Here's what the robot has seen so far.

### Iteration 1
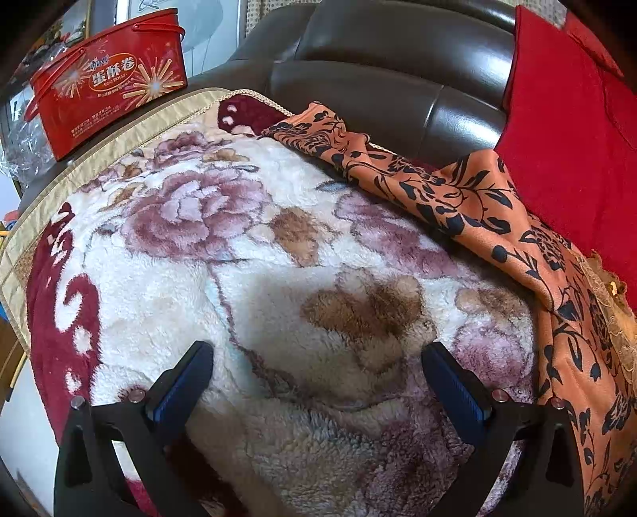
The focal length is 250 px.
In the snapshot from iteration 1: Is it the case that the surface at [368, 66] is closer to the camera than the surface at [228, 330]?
No

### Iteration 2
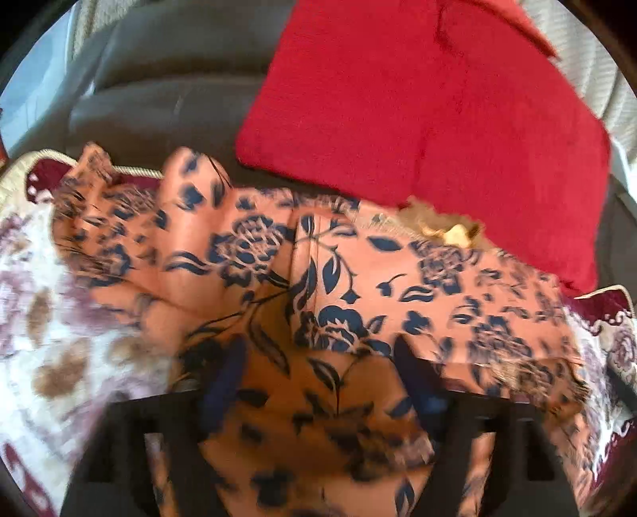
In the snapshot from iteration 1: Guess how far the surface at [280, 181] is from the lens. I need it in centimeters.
22.0
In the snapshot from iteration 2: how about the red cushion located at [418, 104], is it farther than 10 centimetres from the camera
Yes

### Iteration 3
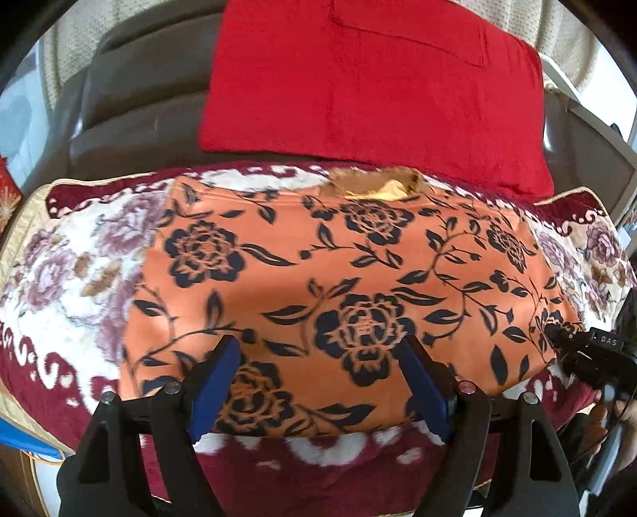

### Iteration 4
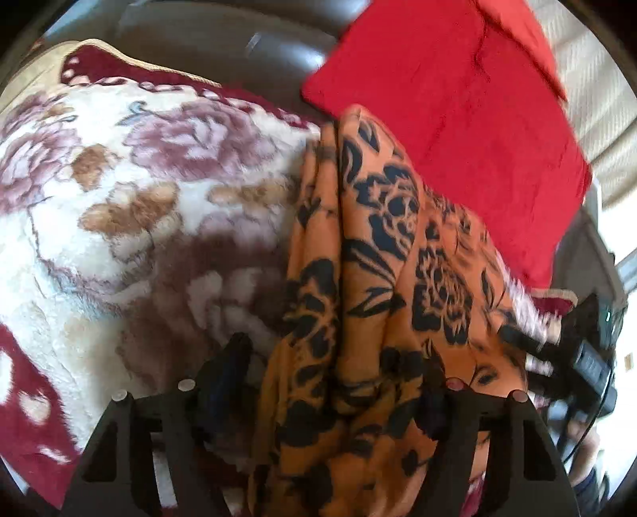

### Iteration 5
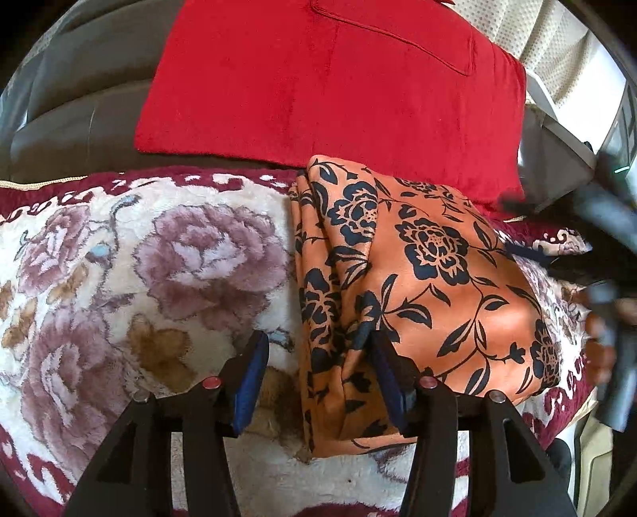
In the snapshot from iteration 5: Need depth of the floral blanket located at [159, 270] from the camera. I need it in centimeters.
15.9
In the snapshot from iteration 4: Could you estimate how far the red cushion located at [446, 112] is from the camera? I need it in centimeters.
33.8
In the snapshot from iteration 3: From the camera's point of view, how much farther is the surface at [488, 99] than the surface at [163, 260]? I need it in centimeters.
16.5
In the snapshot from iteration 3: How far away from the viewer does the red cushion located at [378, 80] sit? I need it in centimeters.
36.0
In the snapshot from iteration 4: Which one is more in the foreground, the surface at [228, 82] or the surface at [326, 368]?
surface at [326, 368]
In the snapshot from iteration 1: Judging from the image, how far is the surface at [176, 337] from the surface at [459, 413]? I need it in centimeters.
12.7
